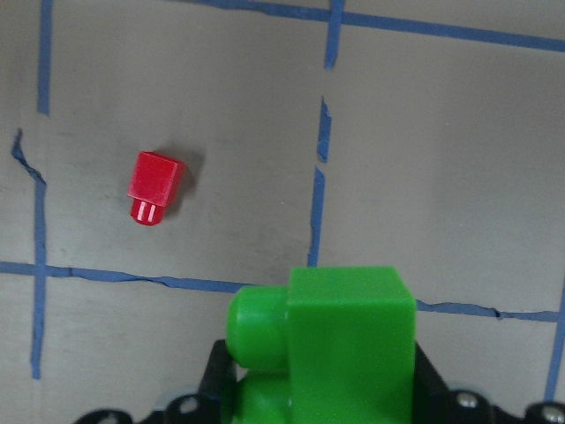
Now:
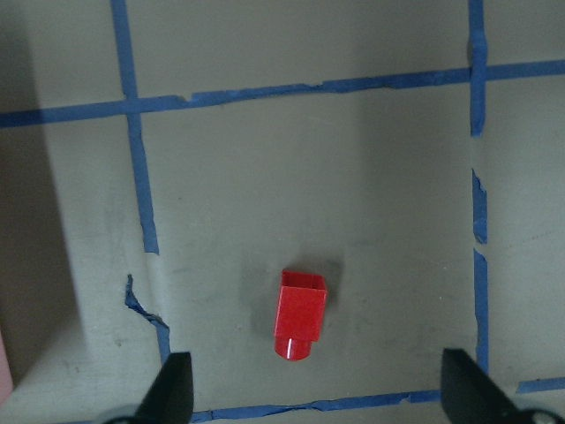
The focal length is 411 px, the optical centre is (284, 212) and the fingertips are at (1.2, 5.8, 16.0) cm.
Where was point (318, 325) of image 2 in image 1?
[169, 195]
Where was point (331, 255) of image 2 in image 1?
[195, 147]
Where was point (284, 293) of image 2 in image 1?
[142, 157]
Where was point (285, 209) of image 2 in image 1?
[162, 99]
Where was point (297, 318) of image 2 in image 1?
[150, 182]
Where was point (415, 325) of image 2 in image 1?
[258, 223]
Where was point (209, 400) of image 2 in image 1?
[70, 257]
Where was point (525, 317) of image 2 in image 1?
[352, 234]
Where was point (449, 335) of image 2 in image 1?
[286, 238]
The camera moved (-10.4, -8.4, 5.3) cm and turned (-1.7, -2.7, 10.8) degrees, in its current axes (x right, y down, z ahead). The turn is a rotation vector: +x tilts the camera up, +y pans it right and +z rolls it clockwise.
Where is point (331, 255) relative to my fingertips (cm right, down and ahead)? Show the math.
Match in image 1: (195, 147)
Lens distortion: small
Without the rotation = (195, 147) rotated by (1.7, 2.7, -10.8) degrees = (203, 151)
Shift in x = 203 - 331 = -128 px
Pixels from centre = 203 - 284 = -81 px
Depth = (focal length * move right - pixels from centre * move ahead) / shift = (411 * (-10.4) - (-81) * 5.3) / (-128) = (-4274.4 - (-429.3)) / (-128) = -3845.1 / (-128) = 30.0 cm
Right of the camera = (x - centre x) * depth / focal length = (331 - 284) * 30.0 / 411 = 3.4 cm
Down from the camera = (y - centre y) * depth / focal length = (255 - 212) * 30.0 / 411 = 3.1 cm
From the fingertips = (right, down, depth) - fingertips = (3.4, 3.1, 30.0) - (1.2, 5.8, 16.0) = (2.2, -2.7, 14.0) cm
Is that point where the fingertips would close? no
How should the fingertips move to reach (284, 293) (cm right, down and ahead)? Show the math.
Match in image 1: (142, 157)
Lens distortion: small
Without the rotation = (142, 157) rotated by (1.7, 2.7, -10.8) degrees = (154, 171)
Shift in x = 154 - 284 = -130 px
Pixels from centre = 154 - 284 = -130 px
Depth = (focal length * move right - pixels from centre * move ahead) / shift = (411 * (-10.4) - (-130) * 5.3) / (-130) = (-4274.4 - (-689)) / (-130) = -3585.4 / (-130) = 27.6 cm
Right of the camera = (x - centre x) * depth / focal length = (284 - 284) * 27.6 / 411 = 0.0 cm
Down from the camera = (y - centre y) * depth / focal length = (293 - 212) * 27.6 / 411 = 5.4 cm
From the fingertips = (right, down, depth) - fingertips = (0.0, 5.4, 27.6) - (1.2, 5.8, 16.0) = (-1.2, -0.4, 11.6) cm
Is that point where the fingertips would close? no
